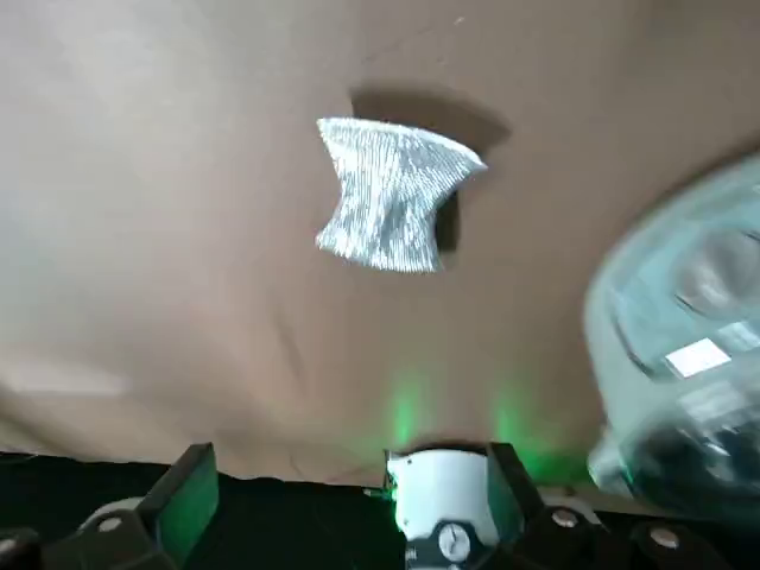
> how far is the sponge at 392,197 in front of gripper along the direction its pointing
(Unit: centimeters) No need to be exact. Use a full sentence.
For the fingertips to be even with the sponge at 392,197, the arm must advance 13 centimetres.
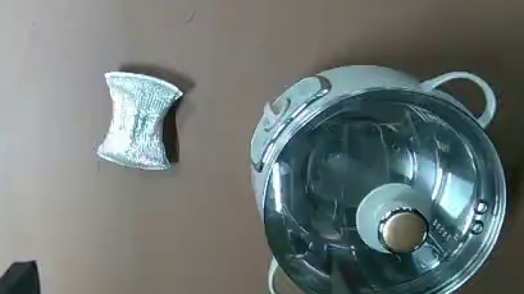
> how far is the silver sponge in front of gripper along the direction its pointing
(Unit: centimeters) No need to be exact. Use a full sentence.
For the fingertips to be even with the silver sponge, the arm must advance 44 centimetres.
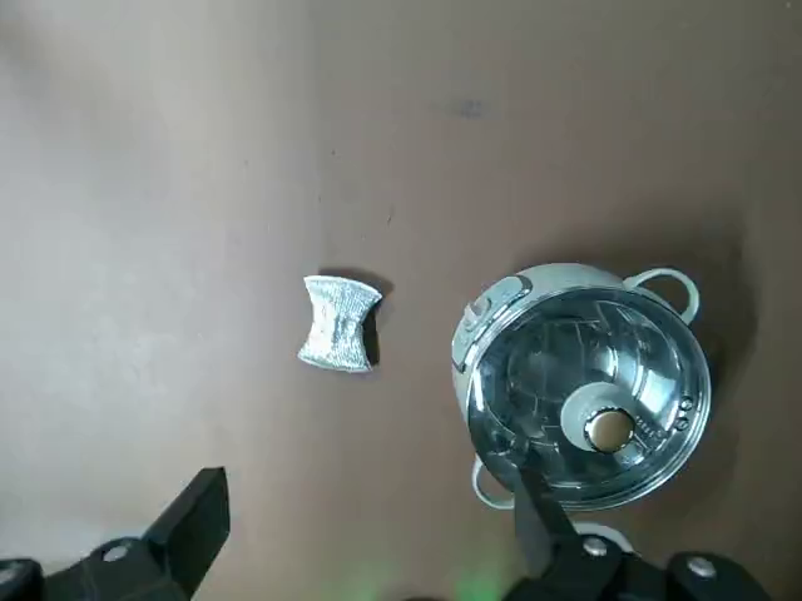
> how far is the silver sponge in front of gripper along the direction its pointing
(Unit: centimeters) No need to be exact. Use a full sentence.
For the fingertips to be even with the silver sponge, the arm must advance 43 centimetres.
